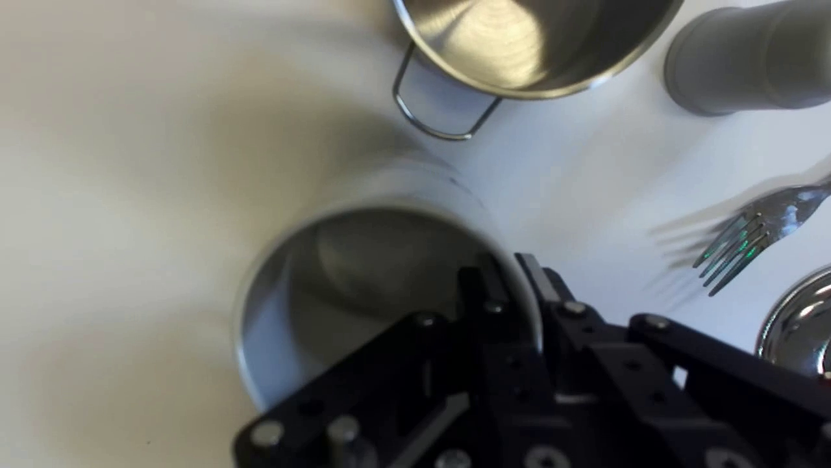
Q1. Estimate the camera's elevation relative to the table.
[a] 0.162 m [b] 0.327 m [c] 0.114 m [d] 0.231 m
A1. d

